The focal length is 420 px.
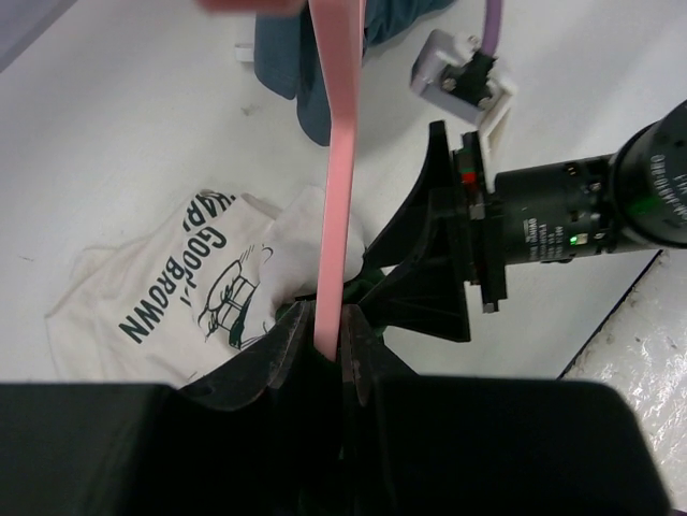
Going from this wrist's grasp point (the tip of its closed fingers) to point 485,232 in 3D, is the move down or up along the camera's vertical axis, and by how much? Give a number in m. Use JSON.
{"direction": "up", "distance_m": 0.034}

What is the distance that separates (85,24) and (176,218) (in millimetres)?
276

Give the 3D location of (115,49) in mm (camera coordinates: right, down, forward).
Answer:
(-265, -254, 492)

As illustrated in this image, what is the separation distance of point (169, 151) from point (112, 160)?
6.6 cm

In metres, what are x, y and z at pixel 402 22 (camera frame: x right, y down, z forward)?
(0.070, -0.267, 0.459)

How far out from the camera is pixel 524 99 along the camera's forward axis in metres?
0.469

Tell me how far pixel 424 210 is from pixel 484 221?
82mm

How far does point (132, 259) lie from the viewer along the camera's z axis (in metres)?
0.454

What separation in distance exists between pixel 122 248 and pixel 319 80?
0.284 meters

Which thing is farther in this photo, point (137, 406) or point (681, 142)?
point (681, 142)

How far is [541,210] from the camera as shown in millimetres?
224

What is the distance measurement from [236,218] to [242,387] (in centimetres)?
35.9

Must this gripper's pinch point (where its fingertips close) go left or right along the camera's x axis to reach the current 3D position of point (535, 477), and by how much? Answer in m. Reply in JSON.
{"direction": "right", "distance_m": 0.019}

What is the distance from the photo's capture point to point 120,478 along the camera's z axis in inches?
1.18

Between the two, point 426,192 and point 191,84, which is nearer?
point 426,192

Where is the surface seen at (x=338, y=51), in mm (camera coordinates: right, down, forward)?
(0, -47, 92)

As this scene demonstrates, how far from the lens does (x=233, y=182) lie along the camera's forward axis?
46.3 centimetres

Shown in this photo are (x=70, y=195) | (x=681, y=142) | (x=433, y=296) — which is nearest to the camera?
(x=681, y=142)

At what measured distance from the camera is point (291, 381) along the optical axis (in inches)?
3.65

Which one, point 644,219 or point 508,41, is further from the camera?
point 508,41

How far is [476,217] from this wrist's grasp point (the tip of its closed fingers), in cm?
10.4

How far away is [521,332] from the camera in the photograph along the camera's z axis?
0.433 m

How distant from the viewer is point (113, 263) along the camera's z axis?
45.5cm

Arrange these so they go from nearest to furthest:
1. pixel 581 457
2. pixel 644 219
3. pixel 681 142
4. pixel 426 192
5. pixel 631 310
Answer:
pixel 581 457 < pixel 681 142 < pixel 644 219 < pixel 426 192 < pixel 631 310

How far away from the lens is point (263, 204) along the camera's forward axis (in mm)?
449

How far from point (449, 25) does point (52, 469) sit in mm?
560

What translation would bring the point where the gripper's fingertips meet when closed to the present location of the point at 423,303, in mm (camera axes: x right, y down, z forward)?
(57, 7, 109)
